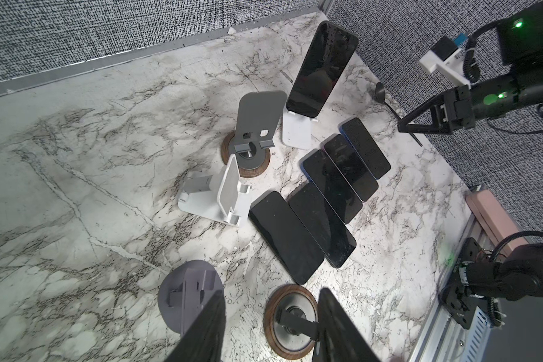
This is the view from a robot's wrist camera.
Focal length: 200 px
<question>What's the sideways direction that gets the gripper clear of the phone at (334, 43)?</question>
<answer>left</answer>
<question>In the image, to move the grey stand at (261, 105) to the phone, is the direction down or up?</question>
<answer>up</answer>
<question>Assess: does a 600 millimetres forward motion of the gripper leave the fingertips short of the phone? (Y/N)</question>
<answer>N</answer>
